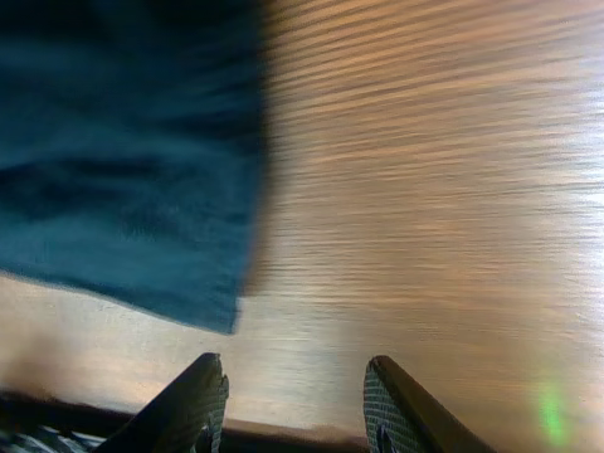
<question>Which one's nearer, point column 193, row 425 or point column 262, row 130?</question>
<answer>point column 193, row 425</answer>
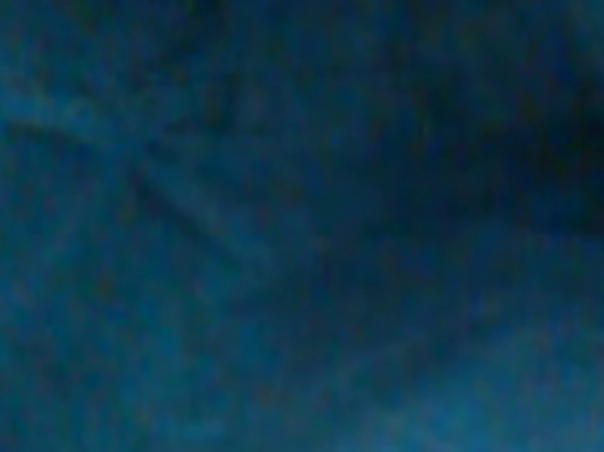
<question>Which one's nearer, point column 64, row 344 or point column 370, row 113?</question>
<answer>point column 370, row 113</answer>
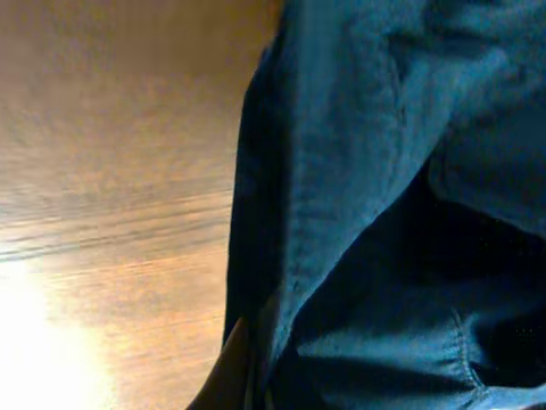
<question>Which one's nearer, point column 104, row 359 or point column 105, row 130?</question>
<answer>point column 105, row 130</answer>
